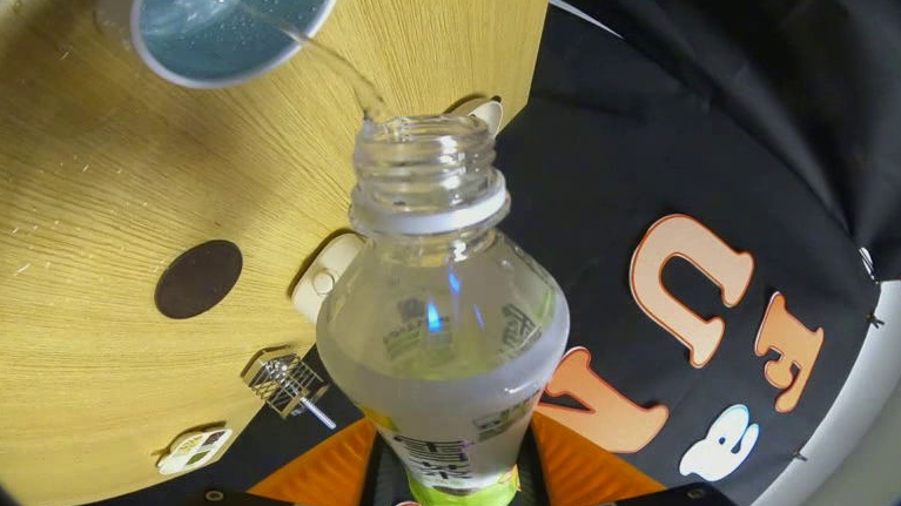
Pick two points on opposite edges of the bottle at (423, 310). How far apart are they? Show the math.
Real size ≈ 5.5 cm
Endpoints: (331, 289), (565, 343)
Size in pixels = √((565 − 331)² + (343 − 289)²) = 240 px
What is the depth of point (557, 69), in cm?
84.1
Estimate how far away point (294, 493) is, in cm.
7.8
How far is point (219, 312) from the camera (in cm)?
34.4
